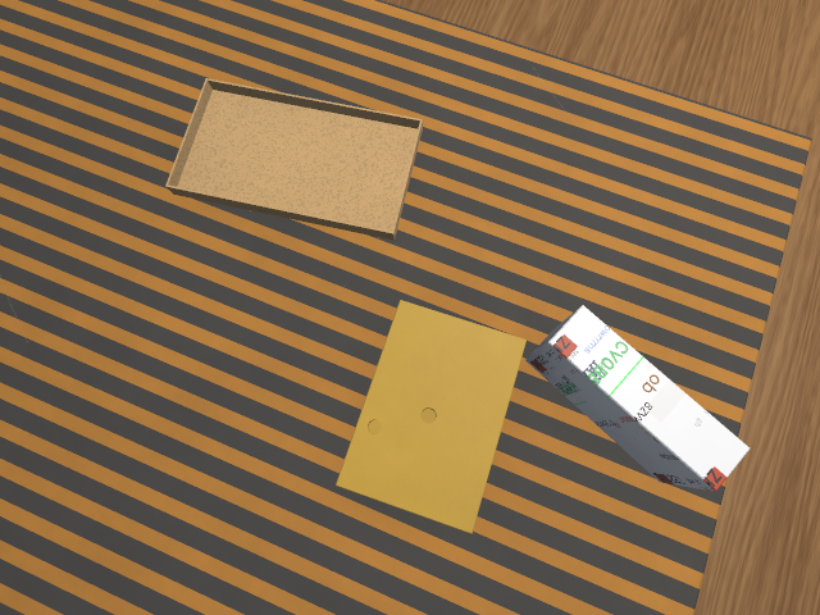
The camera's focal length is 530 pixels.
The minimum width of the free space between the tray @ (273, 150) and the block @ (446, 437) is 6.2 centimetres.
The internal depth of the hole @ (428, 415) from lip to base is 0.9 centimetres.
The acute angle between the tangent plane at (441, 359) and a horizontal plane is 0°.
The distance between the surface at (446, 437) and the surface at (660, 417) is 12.7 centimetres.
